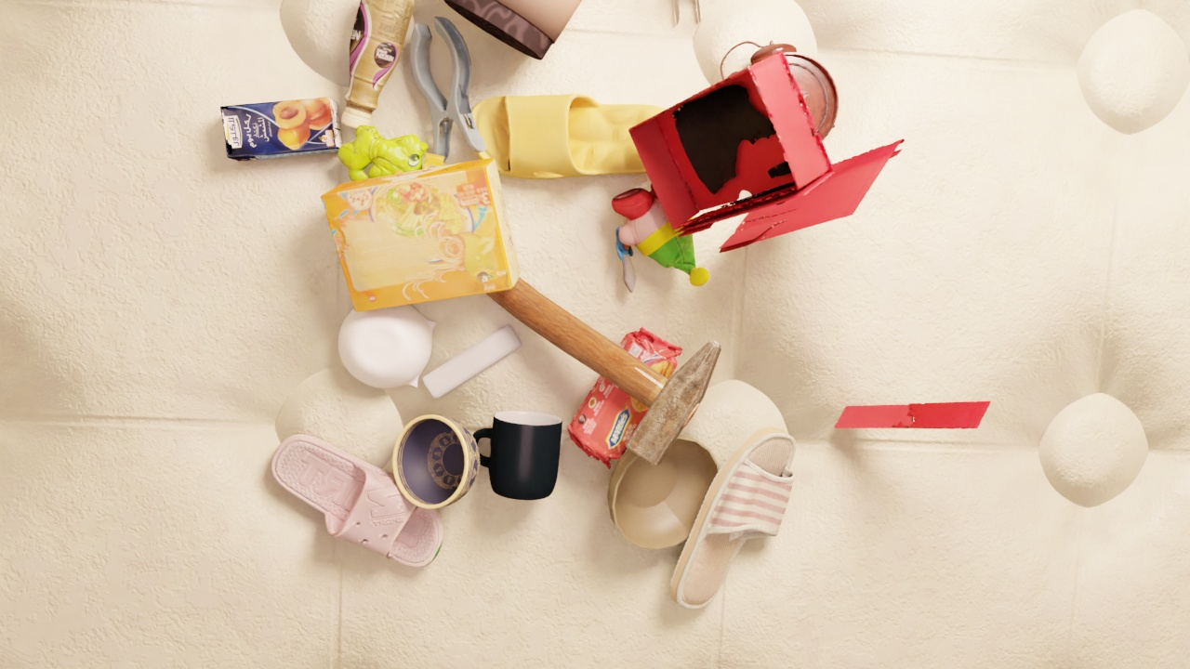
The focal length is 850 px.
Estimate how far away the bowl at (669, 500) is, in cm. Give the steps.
Endpoints: (677, 439), (677, 546)
True span ≈ 13.4 cm
Span in the image = 546 − 439 = 107 px
Depth = focal length × true span ÷ span in the image = 850 × 13.4 ÷ 107 = 106.4 cm
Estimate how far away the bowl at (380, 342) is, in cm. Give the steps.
Endpoints: (337, 347), (432, 347)
True span ≈ 11.5 cm
Span in the image = 432 − 337 = 95 px
Depth = focal length × true span ÷ span in the image = 850 × 11.5 ÷ 95 = 102.9 cm
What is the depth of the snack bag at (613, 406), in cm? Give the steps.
Endpoints: (659, 336), (586, 453)
True span ≈ 17.2 cm
Span in the image = √((659 − 586)² + (453 − 336)²) = 138 px
Depth = focal length × true span ÷ span in the image = 850 × 17.2 ÷ 138 = 105.9 cm
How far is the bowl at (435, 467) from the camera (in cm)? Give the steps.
Endpoints: (434, 414), (434, 509)
True span ≈ 11.8 cm
Span in the image = 509 − 414 = 95 px
Depth = focal length × true span ÷ span in the image = 850 × 11.8 ÷ 95 = 105.6 cm
